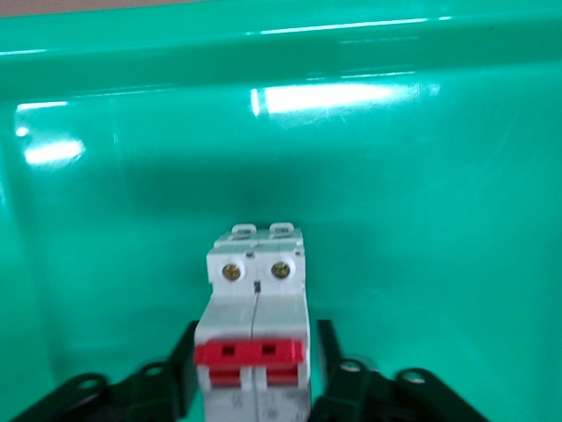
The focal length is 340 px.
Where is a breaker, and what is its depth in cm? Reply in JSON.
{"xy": [252, 333], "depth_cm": 10.8}
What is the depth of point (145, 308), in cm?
17.4
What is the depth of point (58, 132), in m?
0.155
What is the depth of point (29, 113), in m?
0.153
